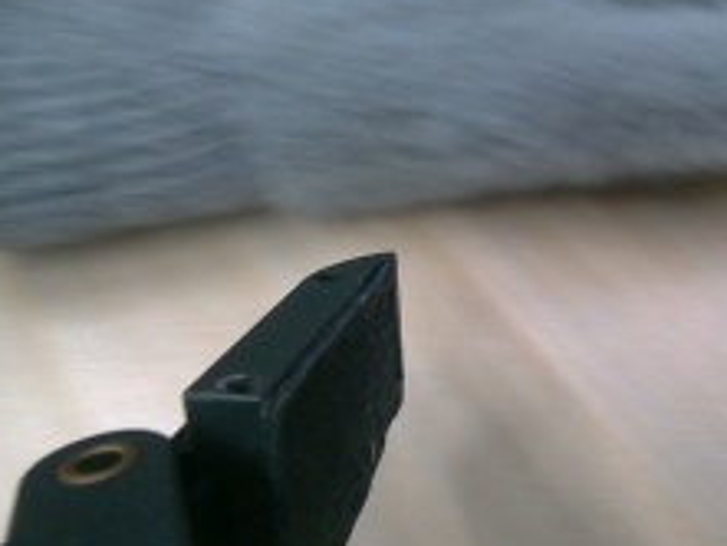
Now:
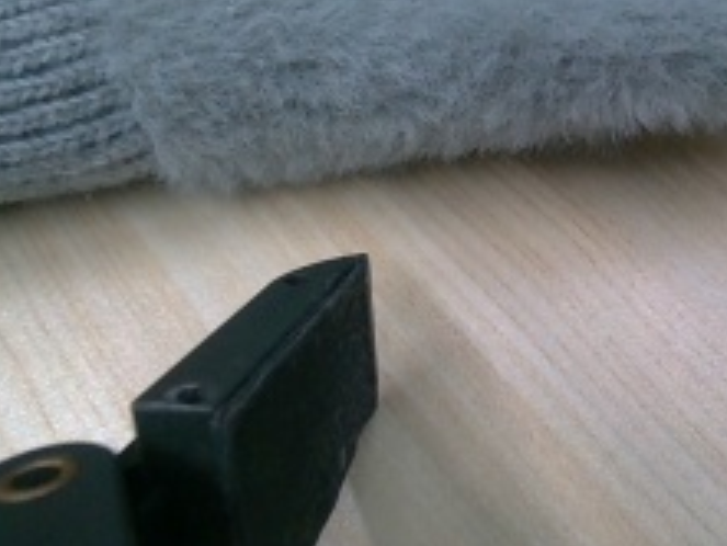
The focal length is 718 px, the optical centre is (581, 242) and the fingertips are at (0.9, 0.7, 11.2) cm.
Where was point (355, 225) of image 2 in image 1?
[441, 249]
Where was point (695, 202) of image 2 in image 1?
out of view
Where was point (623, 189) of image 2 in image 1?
[675, 219]
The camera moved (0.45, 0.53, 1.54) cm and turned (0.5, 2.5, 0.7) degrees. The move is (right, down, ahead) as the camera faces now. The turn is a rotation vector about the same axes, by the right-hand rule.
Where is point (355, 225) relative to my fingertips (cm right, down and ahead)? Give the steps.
In image 1: (441, 249)
Lens distortion: small
Without the rotation = (441, 249) rotated by (-0.5, -2.5, -0.7) degrees = (408, 257)
Shift in x = 408 - 355 = 53 px
Pixels from centre = 408 - 581 = -173 px
Depth = (focal length × move right - pixels from centre × move ahead) / shift = (718 × 0.45 - (-173) × 1.54) / 53 = (323.1 - (-266.42)) / 53 = 589.52 / 53 = 11.1 cm
Right of the camera = (x - centre x) × depth / focal length = (355 - 581) × 11.1 / 718 = -3.5 cm
Down from the camera = (y - centre y) × depth / focal length = (225 - 242) × 11.1 / 718 = -0.3 cm
Offset = (right, down, depth) - fingertips = (-3.5, -0.3, 11.1) - (0.9, 0.7, 11.2) = (-4.4, -1.0, -0.1) cm
Between the fingers? maybe
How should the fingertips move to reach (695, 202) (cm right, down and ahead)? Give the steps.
In image 1: out of view, so can't triangulate
Depth ≈ 12.0 cm
Right of the camera = (x - centre x) × depth / focal length = (695 - 581) × 12.0 / 718 = 1.9 cm
Down from the camera = (y - centre y) × depth / focal length = (202 - 242) × 12.0 / 718 = -0.7 cm
Offset = (right, down, depth) - fingertips = (1.9, -0.7, 12.0) - (0.9, 0.7, 11.2) = (1.0, -1.4, 0.8) cm
Between the fingers? maybe
